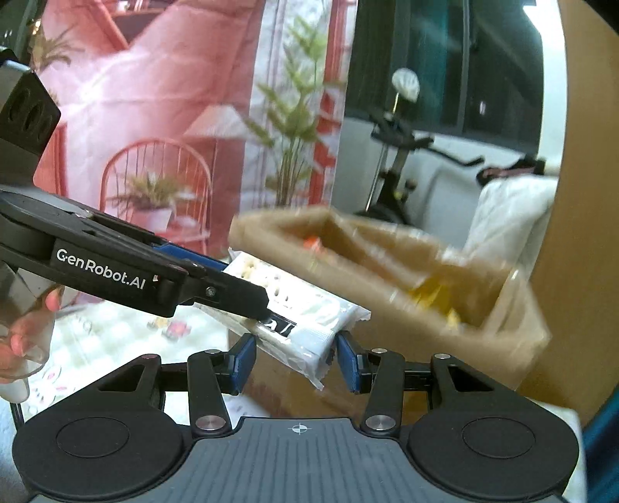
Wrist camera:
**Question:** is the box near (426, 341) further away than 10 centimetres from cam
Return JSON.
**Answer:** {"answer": true}

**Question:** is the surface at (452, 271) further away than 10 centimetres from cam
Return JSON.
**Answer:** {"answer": true}

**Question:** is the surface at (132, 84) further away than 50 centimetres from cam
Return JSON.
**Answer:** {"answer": true}

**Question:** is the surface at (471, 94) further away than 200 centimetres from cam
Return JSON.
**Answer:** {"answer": false}

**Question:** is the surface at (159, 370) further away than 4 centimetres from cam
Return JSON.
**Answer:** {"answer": true}

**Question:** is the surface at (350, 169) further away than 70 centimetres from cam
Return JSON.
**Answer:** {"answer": true}

